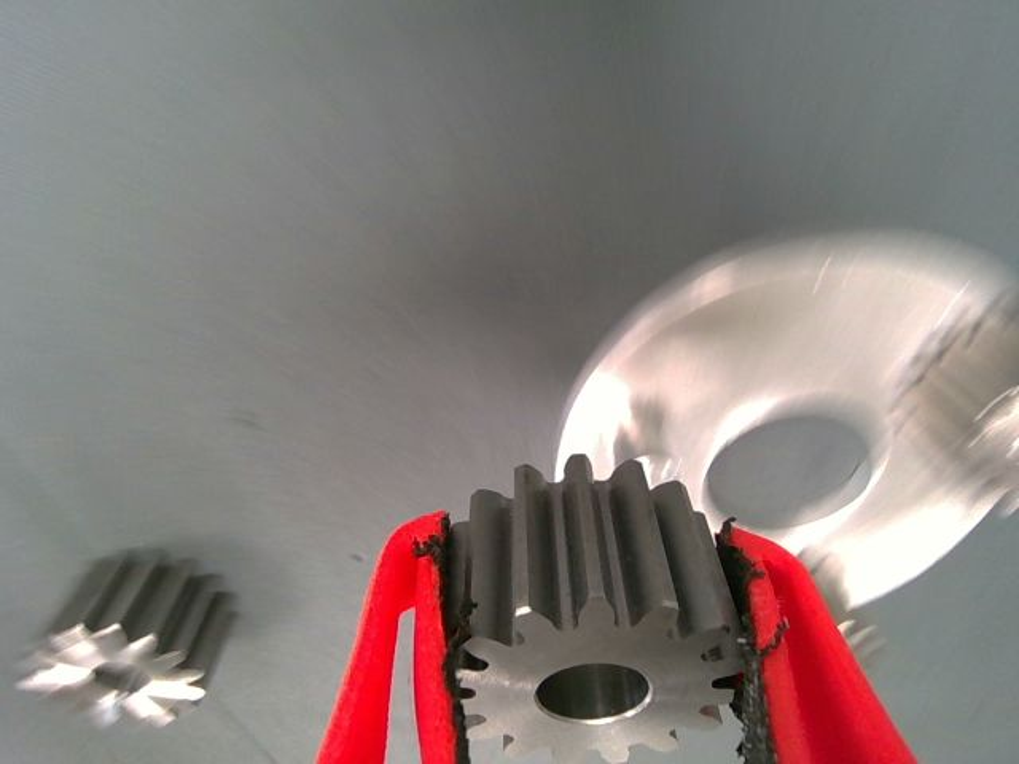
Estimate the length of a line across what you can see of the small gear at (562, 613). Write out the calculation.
Actual span: about 3.3 cm
Edge pixels: (468, 628), (727, 589)
Span in the image = sqrt((727 - 468)^2 + (628 - 589)^2) = 262 px
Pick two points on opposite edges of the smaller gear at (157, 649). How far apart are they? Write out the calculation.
Actual span: about 4.6 cm
Edge pixels: (66, 607), (210, 674)
Span in the image = sqrt((210 - 66)^2 + (674 - 607)^2) = 159 px
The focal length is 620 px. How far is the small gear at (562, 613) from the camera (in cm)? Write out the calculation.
Distance from the camera = focal length * actual span / span in the image = 620 * 3.3 / 262 = 7.8 cm
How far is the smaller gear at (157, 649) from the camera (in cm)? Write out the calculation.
Distance from the camera = focal length * actual span / span in the image = 620 * 4.6 / 159 = 17.9 cm
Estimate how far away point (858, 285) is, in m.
0.150
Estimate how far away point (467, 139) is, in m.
0.135
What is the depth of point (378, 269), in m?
0.149
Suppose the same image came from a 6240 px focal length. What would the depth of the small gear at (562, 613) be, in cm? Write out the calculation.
Distance from the camera = focal length * actual span / span in the image = 6240 * 3.3 / 262 = 78.6 cm
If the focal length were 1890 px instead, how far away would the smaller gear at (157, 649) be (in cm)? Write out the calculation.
Distance from the camera = focal length * actual span / span in the image = 1890 * 4.6 / 159 = 54.7 cm
